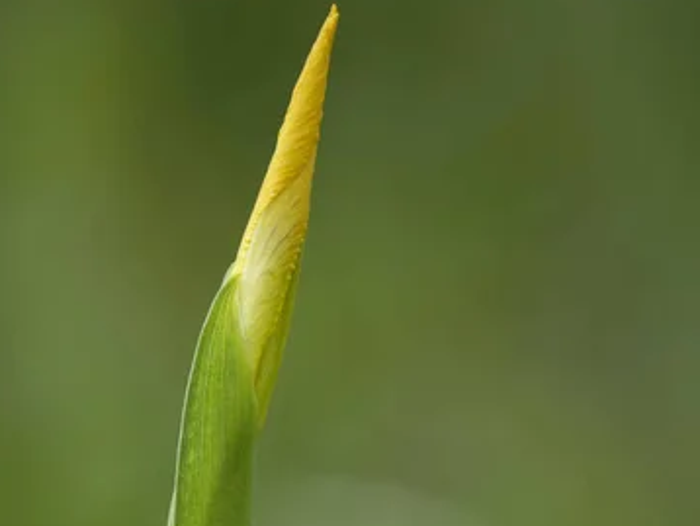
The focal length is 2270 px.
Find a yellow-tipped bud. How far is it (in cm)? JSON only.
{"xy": [282, 221], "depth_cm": 26.0}
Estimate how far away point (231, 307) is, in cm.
26.6
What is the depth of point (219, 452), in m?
0.261
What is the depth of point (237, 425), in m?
0.263
